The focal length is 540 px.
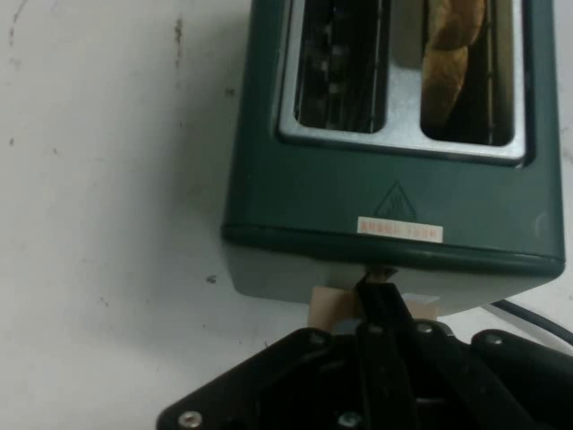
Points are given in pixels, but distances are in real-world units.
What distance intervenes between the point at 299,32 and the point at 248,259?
89mm

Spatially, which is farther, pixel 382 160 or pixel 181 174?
pixel 181 174

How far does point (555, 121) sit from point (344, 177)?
0.08 metres

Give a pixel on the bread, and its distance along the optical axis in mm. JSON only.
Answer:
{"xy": [452, 54], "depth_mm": 208}

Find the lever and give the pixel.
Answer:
(329, 309)

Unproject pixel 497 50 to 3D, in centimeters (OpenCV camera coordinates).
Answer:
(8.3, -6.5, 21.6)

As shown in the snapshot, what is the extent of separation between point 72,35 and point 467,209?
1.033 ft

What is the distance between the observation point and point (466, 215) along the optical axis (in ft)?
0.62

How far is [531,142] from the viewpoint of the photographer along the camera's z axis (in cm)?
19.9

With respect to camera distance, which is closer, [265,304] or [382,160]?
[382,160]

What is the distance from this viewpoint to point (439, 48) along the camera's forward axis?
206 millimetres

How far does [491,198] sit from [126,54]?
0.29m

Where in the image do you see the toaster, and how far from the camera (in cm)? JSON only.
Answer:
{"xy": [384, 197], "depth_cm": 19.1}

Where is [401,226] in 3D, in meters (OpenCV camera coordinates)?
(0.040, 0.004, 0.189)

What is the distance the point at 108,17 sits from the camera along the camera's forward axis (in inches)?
15.36

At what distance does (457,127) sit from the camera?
23.1cm

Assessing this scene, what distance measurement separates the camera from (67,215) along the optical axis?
35.0cm

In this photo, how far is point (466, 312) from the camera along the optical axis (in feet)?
1.12

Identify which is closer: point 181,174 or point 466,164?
point 466,164

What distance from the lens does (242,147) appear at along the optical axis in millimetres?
196
